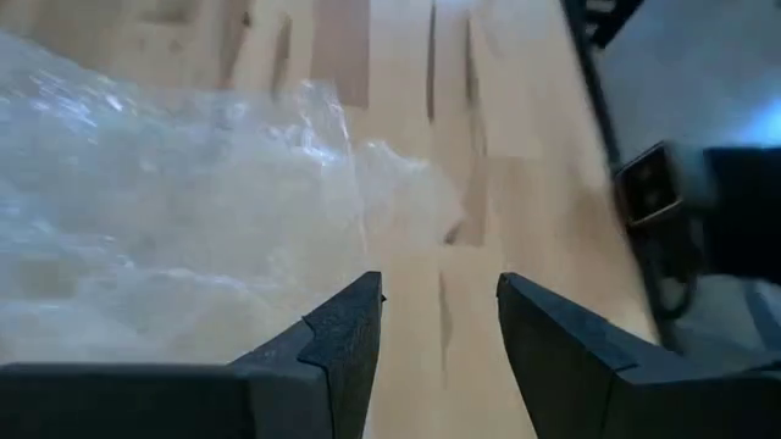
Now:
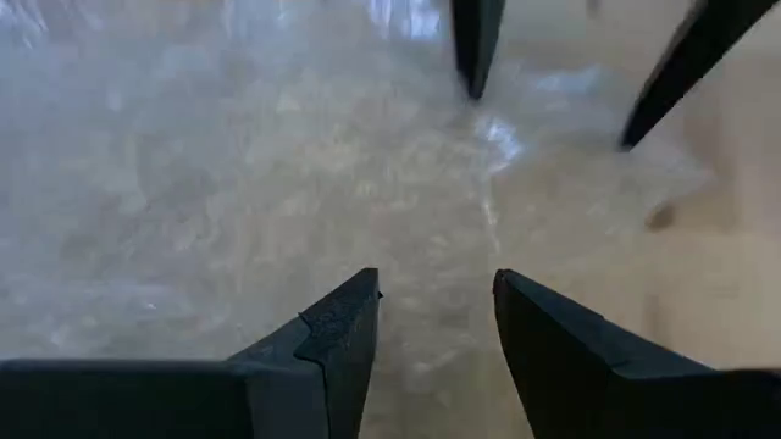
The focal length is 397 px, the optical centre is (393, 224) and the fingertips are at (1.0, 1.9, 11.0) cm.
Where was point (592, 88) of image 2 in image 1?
[423, 169]
